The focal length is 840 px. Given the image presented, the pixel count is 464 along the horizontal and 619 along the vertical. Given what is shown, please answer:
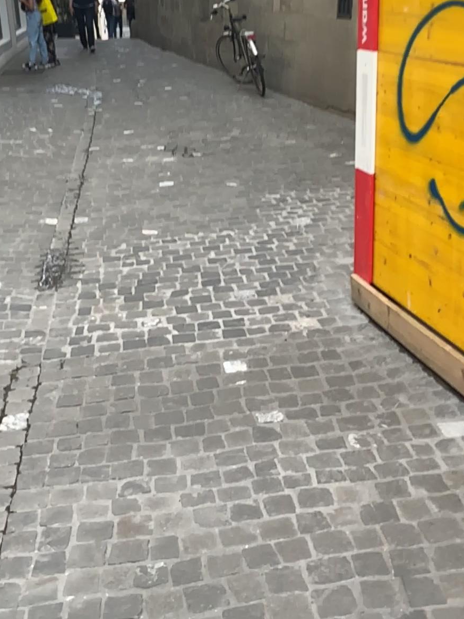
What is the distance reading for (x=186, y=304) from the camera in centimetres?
404

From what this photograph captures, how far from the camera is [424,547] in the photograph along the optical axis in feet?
7.56

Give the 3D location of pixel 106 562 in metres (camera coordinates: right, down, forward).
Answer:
(-0.34, 0.70, 2.34)

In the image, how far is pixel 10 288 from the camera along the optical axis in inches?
170

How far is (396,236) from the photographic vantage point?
346cm

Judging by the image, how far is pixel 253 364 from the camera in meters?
3.41

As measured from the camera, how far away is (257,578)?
7.36 feet

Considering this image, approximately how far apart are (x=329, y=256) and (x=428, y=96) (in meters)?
1.62

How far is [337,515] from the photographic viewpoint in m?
2.46

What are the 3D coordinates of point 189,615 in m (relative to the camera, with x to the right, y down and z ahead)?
(-0.10, 0.76, 2.14)

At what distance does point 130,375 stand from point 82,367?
0.73 ft

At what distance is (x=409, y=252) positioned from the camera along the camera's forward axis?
3394 millimetres

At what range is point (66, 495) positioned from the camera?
2.65m

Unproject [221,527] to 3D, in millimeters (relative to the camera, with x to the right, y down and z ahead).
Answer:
(-29, 628, 2456)
